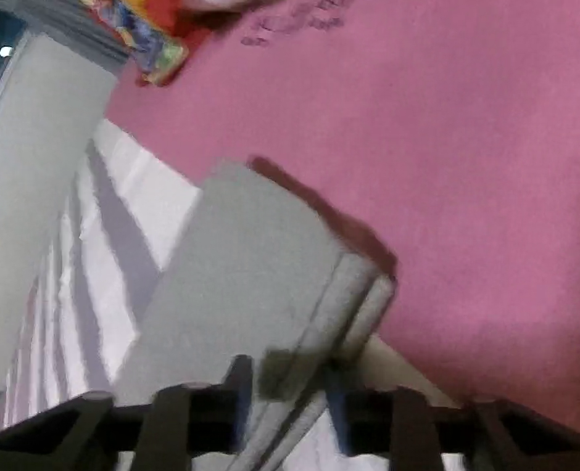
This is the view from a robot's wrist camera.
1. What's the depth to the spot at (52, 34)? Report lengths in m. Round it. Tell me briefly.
It's about 1.61 m away.
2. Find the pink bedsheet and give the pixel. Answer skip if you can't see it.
(515, 100)
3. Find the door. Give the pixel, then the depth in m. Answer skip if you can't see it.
skip
